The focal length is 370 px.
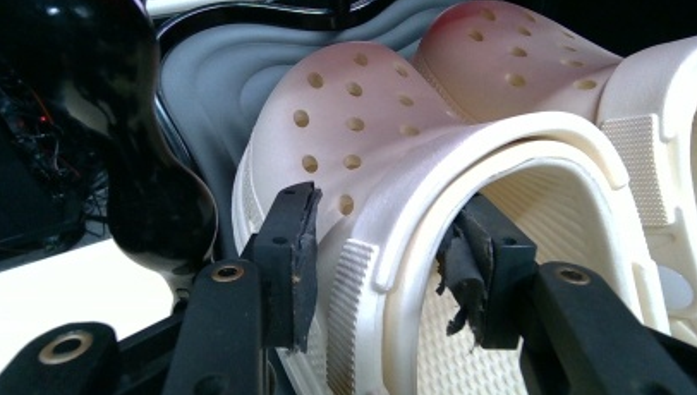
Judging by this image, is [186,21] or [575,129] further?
[186,21]

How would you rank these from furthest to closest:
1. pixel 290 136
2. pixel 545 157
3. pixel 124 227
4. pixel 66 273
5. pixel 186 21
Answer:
pixel 66 273
pixel 186 21
pixel 290 136
pixel 545 157
pixel 124 227

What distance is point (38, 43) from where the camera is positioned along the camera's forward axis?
0.043 meters

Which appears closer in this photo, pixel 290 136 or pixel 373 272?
pixel 373 272

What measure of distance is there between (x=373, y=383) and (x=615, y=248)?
0.070 metres

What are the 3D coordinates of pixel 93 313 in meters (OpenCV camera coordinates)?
(-0.231, 0.105, 0.335)

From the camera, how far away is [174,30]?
24.1 cm

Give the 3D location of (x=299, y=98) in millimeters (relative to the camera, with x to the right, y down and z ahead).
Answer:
(-21, -42, 158)

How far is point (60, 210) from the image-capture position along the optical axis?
132.4 cm

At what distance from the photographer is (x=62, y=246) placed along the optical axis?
1343 millimetres

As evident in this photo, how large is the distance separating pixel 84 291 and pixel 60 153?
1547mm

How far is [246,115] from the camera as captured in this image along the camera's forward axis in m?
0.236

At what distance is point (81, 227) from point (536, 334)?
1644 mm

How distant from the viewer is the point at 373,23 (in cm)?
29.1

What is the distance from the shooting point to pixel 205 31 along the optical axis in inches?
9.79

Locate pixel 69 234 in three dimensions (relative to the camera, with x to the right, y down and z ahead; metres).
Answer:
(-1.016, 0.134, 1.343)

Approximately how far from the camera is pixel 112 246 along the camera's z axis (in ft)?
1.332

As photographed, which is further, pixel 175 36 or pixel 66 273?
pixel 66 273

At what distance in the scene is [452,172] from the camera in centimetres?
7.6

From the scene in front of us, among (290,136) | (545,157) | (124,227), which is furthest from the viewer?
(290,136)

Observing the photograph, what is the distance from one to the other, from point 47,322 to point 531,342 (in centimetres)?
41.0

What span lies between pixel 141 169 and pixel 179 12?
23.3 centimetres
